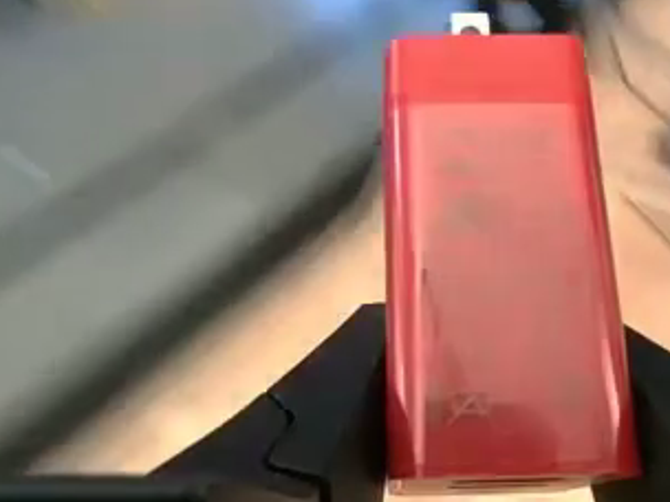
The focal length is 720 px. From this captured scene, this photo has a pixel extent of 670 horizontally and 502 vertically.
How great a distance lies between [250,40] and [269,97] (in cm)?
34.1

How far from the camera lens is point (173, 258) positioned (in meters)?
1.619

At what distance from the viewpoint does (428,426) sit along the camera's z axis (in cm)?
7.5

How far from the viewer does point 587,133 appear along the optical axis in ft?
0.273

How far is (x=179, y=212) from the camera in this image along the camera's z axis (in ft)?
5.652

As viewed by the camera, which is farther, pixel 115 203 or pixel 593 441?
pixel 115 203

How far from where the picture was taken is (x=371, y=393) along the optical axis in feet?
0.258

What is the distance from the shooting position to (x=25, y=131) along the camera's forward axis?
206.5cm

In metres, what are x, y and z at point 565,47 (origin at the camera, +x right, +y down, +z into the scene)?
(0.029, -0.026, 0.088)

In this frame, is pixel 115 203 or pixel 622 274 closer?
pixel 622 274

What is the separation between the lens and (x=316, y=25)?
2264 millimetres

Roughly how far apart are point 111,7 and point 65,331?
4.796 ft

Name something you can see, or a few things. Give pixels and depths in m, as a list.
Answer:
- red block (499,230): 0.080 m

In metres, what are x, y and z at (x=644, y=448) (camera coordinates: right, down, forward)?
(0.033, 0.021, 0.074)

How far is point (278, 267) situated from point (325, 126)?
1.557 meters

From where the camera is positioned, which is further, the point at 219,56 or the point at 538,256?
the point at 219,56

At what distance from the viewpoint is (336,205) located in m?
0.380

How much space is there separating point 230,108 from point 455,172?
1.982m
